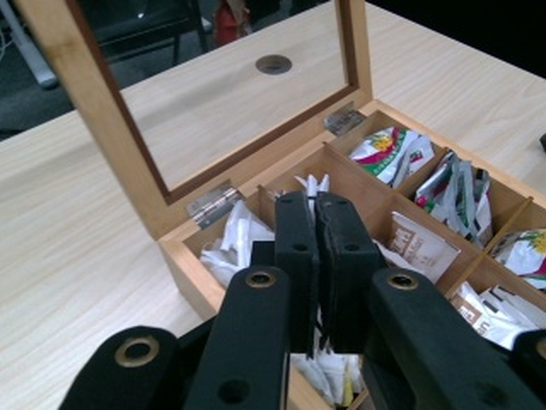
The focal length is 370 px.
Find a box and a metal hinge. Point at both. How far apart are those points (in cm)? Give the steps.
Box: pixel (188, 164), depth ~ 24.7 cm
Metal hinge: pixel (210, 207), depth ~ 25.9 cm
Difference in the image plane ~ 3.1 cm
Depth difference = 25.9 - 24.7 = 1.2 cm
Distance = sqrt(difference in the image plane**2 + depth difference**2) = sqrt(3.1**2 + 1.2**2) = 3.3 cm
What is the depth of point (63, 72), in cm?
18.2
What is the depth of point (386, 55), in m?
0.52
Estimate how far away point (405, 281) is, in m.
0.07
